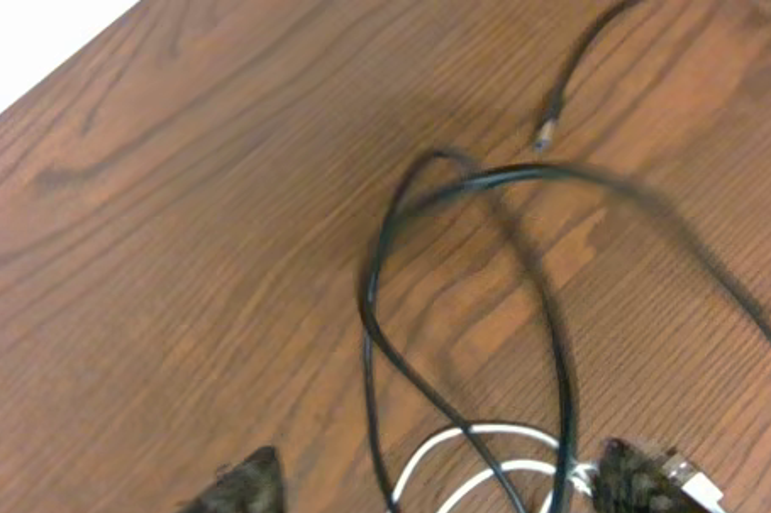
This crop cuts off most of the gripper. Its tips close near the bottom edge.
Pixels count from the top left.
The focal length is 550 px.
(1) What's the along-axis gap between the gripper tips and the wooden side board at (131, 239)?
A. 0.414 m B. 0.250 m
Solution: B. 0.250 m
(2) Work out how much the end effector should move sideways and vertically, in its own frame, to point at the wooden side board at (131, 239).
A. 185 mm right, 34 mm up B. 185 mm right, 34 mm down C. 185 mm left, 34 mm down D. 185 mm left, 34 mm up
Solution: C. 185 mm left, 34 mm down
